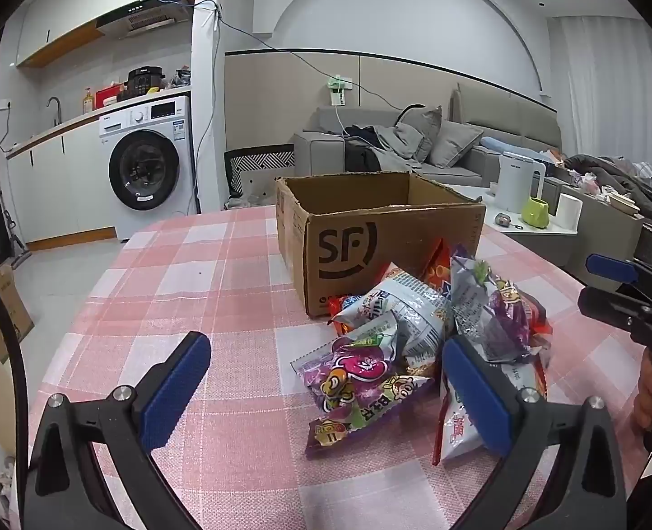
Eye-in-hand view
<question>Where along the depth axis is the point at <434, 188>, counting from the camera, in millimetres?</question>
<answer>Somewhere near 395 mm.</answer>
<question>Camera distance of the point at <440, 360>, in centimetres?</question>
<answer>The depth is 20.2 cm.</answer>
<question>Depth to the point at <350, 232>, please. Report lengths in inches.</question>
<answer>Looks like 10.7 in.</answer>
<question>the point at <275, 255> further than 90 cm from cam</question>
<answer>No.</answer>
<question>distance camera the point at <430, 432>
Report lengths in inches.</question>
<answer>Depth: 7.2 in.</answer>
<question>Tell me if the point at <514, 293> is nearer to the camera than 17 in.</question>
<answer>Yes.</answer>
